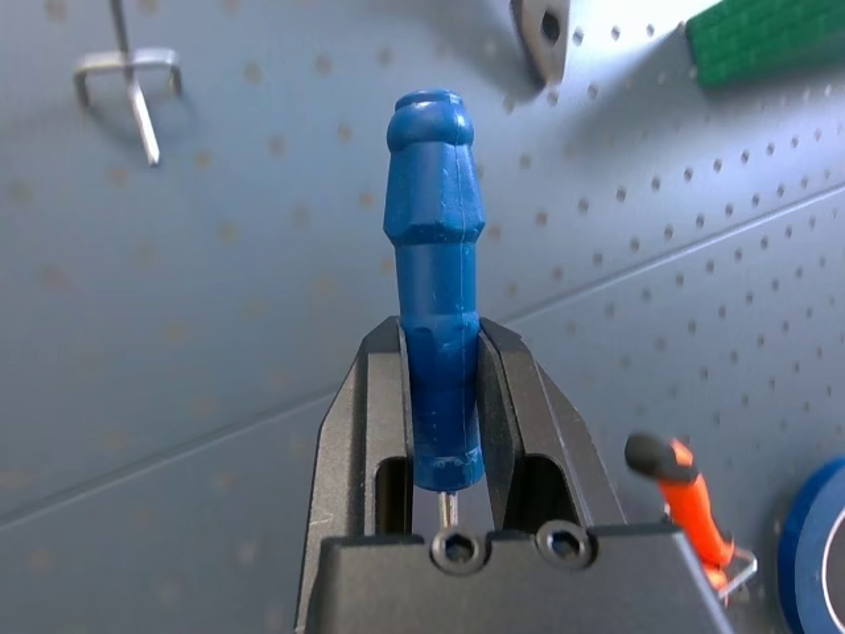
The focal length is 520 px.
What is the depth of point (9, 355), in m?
0.178
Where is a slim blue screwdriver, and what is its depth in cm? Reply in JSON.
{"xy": [439, 278], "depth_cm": 11.6}
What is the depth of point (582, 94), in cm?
25.8
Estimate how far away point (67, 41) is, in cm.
18.5
